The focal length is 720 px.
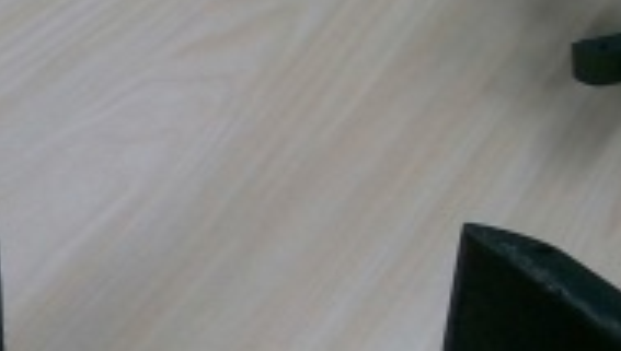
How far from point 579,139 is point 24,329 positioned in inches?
10.57

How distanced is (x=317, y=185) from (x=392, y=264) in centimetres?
4.3

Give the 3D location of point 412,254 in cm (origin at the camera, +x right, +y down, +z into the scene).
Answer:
(3.9, 3.2, 29.6)

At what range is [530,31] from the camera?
0.393m

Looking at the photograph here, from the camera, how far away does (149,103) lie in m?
0.284

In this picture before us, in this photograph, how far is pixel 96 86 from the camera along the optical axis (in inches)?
10.96

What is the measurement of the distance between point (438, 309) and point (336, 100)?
0.099m

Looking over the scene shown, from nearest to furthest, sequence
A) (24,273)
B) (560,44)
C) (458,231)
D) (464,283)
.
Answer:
1. (464,283)
2. (24,273)
3. (458,231)
4. (560,44)

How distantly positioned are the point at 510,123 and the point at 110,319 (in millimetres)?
210

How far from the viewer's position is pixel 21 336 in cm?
21.9

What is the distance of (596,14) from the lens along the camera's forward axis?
1.371 feet

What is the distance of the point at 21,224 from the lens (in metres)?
0.237

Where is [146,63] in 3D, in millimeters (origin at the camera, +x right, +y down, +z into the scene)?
(-69, -47, 294)

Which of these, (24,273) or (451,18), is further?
(451,18)

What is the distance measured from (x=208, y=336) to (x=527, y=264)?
0.561ft

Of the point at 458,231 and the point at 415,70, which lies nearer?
the point at 458,231

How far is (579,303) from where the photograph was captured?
0.083m

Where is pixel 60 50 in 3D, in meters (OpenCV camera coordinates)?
(-0.101, -0.051, 0.280)

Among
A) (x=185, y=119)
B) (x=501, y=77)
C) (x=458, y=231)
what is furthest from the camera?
(x=501, y=77)

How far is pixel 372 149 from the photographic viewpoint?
31.6 centimetres

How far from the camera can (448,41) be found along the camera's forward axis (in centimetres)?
36.7

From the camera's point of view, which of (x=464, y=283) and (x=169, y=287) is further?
(x=169, y=287)

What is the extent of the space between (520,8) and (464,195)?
0.423ft
